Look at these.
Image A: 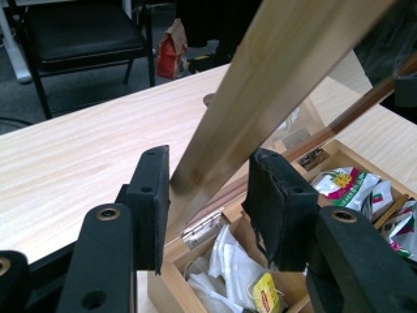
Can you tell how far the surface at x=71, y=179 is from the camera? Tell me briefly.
About 0.307 metres from the camera.
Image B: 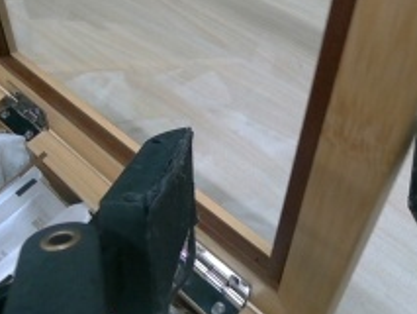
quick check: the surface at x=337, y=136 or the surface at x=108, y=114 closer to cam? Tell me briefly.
The surface at x=337, y=136.
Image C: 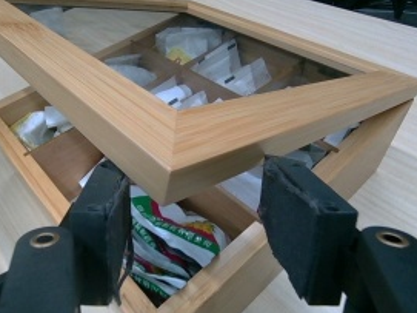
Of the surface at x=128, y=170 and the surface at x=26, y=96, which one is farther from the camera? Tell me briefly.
That's the surface at x=26, y=96.
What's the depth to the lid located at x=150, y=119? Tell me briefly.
The depth is 0.089 metres.
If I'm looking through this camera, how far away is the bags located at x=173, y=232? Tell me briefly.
About 0.168 metres from the camera.
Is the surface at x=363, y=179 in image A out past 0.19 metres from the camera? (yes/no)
Yes.
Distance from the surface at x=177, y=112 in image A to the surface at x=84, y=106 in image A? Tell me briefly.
I get 1.142 metres.
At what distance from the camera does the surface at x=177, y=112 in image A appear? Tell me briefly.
Somewhere near 0.419 metres.
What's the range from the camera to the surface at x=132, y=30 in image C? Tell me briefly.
Looks like 0.272 metres.
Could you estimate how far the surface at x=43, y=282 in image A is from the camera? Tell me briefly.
0.061 metres.
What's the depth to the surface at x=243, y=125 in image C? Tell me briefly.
Somewhere near 0.100 metres.
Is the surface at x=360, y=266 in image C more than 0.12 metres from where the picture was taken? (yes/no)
No.
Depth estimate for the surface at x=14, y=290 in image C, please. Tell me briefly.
About 0.048 metres from the camera.
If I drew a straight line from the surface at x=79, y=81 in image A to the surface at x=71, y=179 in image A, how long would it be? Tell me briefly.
That's roughly 1.402 metres.
